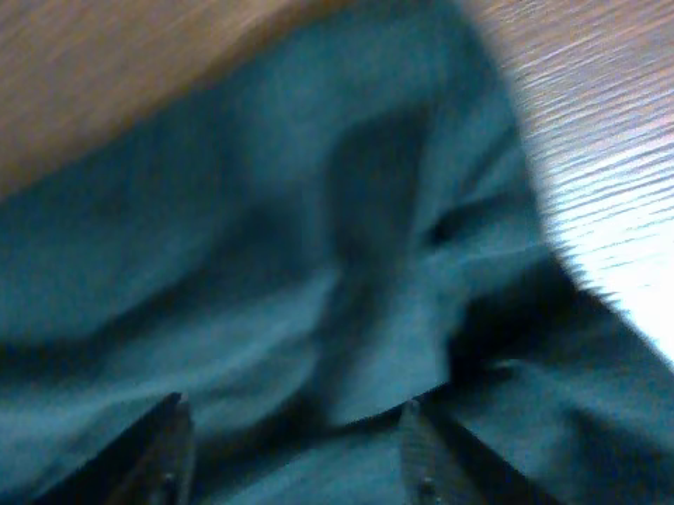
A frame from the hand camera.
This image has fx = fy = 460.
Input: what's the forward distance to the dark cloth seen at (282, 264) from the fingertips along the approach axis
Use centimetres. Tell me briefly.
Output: 6.1 cm from the fingertips.
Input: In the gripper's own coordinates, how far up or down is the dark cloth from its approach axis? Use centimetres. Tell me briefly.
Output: 0.5 cm up in the wrist view.
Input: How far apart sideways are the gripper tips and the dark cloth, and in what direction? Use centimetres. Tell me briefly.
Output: 0.5 cm to the left, approximately.
